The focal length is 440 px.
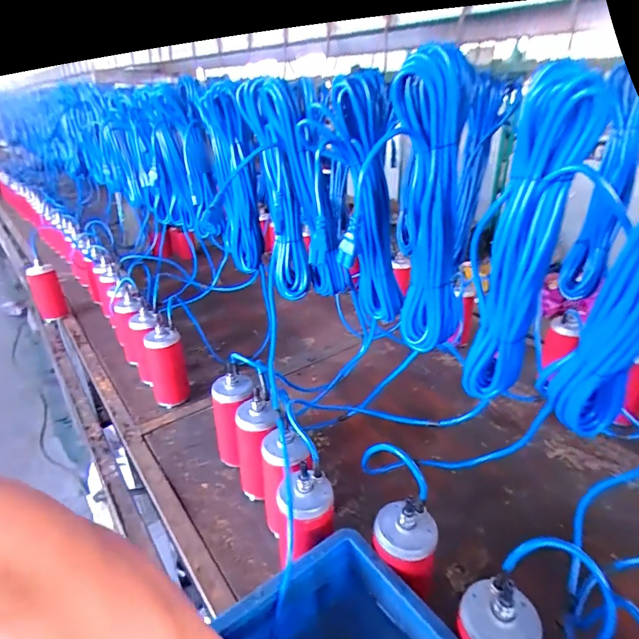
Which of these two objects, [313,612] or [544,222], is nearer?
[544,222]

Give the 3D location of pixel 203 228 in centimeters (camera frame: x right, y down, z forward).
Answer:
(-29.8, -23.3, 111.9)

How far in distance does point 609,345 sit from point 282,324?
97.9cm

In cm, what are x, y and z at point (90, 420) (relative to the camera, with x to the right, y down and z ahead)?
(-50.4, 22.2, 95.7)

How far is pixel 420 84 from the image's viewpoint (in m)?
0.468

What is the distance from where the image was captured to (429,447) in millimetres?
854

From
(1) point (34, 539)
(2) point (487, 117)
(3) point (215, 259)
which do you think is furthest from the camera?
(3) point (215, 259)

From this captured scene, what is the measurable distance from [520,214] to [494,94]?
425 mm

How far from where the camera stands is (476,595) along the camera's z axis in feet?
1.481

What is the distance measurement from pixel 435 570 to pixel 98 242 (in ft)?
4.324

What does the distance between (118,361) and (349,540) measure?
2.789 feet

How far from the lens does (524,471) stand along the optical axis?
32.34 inches

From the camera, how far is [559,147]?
1.267ft

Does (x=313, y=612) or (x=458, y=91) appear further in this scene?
(x=313, y=612)

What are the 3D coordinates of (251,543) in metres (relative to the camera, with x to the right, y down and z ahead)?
(-0.109, 0.357, 0.694)

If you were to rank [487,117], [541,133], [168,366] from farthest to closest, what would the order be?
1. [168,366]
2. [487,117]
3. [541,133]

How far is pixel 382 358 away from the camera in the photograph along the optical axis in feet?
3.733

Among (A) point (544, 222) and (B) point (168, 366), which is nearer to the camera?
(A) point (544, 222)

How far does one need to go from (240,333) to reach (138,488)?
50.5cm

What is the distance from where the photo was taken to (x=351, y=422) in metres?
0.885

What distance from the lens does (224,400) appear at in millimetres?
754

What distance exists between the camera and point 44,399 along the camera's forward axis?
2.418 metres

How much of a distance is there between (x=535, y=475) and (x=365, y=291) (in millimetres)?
483
